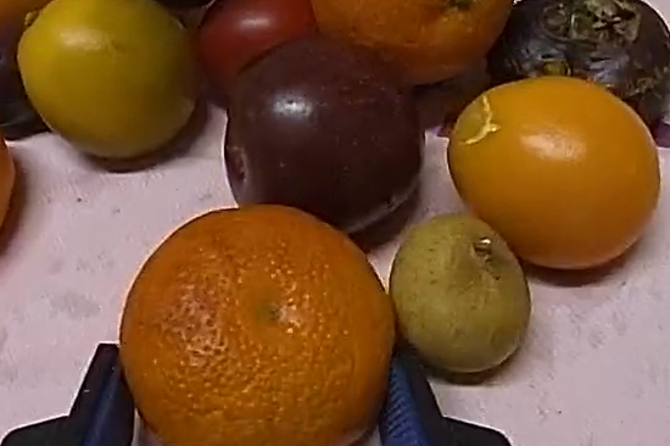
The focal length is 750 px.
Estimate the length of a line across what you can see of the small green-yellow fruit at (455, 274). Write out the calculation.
Physical span ≈ 2.8 cm
Opposite edges: (440, 213), (480, 376)
Span in pixels = √((480 - 440)² + (376 - 213)²) = 168 px
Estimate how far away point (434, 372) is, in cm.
12.5
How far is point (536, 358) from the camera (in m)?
0.123
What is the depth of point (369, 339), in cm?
10.6
